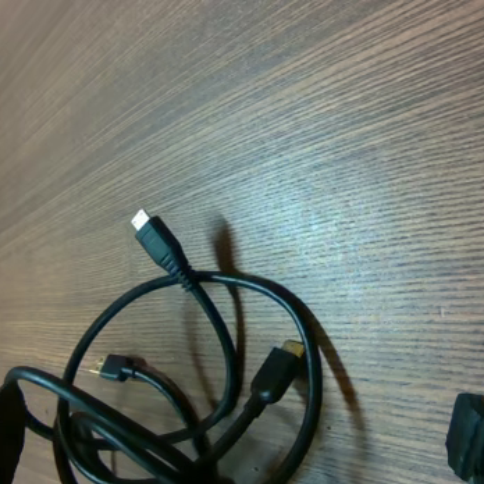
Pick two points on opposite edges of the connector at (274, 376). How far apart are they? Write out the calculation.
Actual size ≈ 2.8 cm
Edges: (260, 399), (296, 343)
Apparent size = √((296 − 260)² + (399 − 343)²) = 67 px
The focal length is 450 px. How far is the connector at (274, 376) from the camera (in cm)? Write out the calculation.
Distance from the camera = focal length × actual size / apparent size = 450 × 2.8 / 67 = 18.8 cm
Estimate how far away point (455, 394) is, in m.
0.148
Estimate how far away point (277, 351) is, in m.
0.189
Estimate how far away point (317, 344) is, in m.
0.185
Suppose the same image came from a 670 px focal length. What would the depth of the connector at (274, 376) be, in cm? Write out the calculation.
Distance from the camera = focal length × actual size / apparent size = 670 × 2.8 / 67 = 28.0 cm
